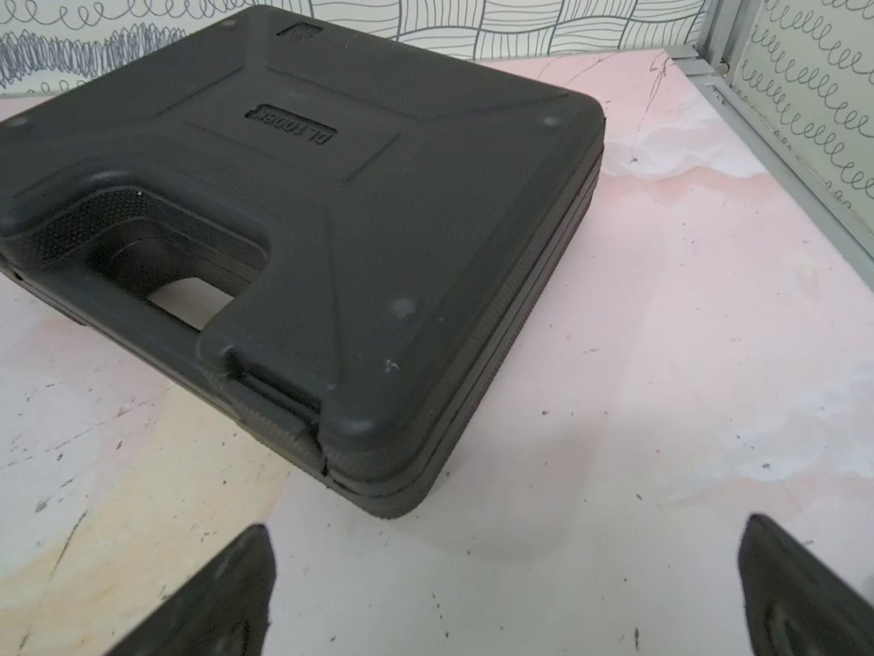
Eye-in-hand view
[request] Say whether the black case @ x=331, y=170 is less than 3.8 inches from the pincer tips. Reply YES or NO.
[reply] NO
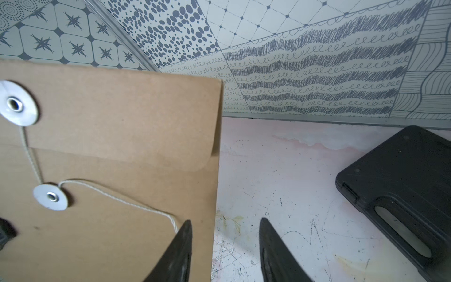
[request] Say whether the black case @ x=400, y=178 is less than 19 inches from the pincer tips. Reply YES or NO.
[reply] YES
